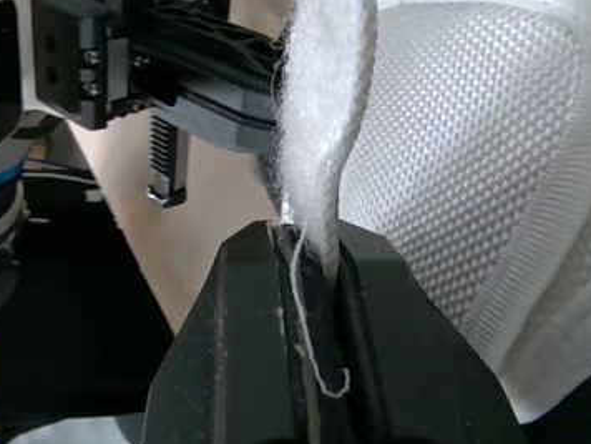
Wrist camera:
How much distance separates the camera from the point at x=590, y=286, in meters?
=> 0.094
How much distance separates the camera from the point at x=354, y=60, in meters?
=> 0.068
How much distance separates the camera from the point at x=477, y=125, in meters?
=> 0.096
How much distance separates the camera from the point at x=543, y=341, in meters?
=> 0.099
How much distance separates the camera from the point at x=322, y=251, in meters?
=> 0.075
